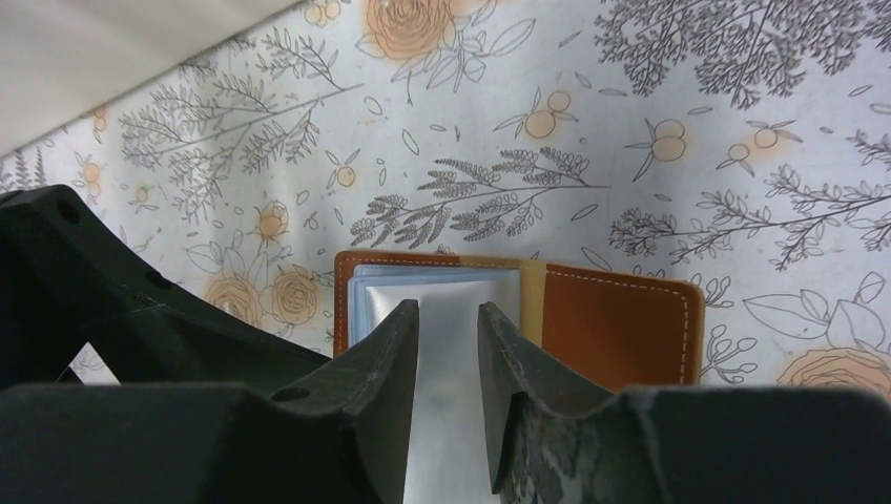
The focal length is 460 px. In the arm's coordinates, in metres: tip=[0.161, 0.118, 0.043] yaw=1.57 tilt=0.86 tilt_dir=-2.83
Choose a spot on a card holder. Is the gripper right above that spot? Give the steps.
Card holder: pixel (610, 320)
Spot straight below the gripper: (469, 301)
Gap right in the picture: about 0.050 m
Gap up in the picture: about -0.006 m
Picture right, in the arm's axes = (cos(yaw), sin(yaw)) = (cos(1.57), sin(1.57)) = (0.001, 1.000)
Picture up, in the arm's axes = (-sin(yaw), cos(yaw)) = (-1.000, 0.001)
Move = gap right * picture right + gap up * picture up = 0.050 * (0.001, 1.000) + (-0.006) * (-1.000, 0.001) = (0.006, 0.050) m
New position = tip + move = (0.161, 0.118) + (0.006, 0.050) = (0.167, 0.168) m
Length of the move = sqrt(0.006^2 + 0.050^2) = 0.050 m
Lined up (within 0.02 m)? 0.050 >= 0.02, so no
